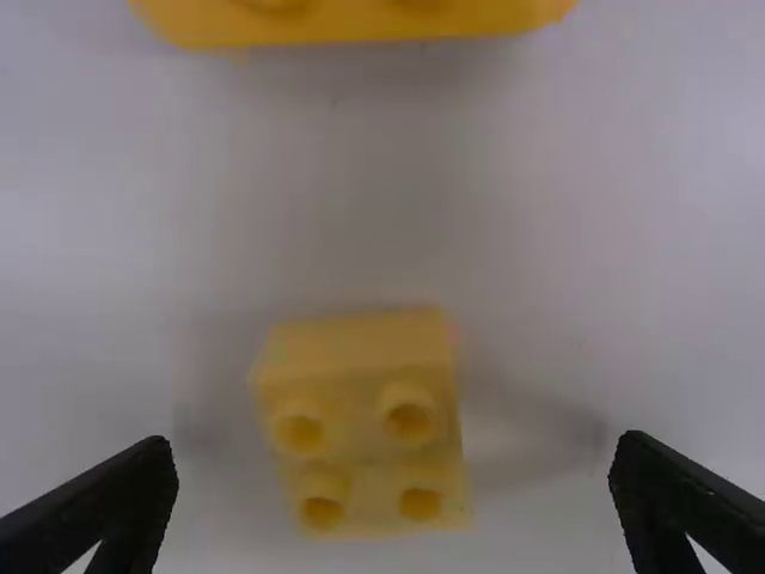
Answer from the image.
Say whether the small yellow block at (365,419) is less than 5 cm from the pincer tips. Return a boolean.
True
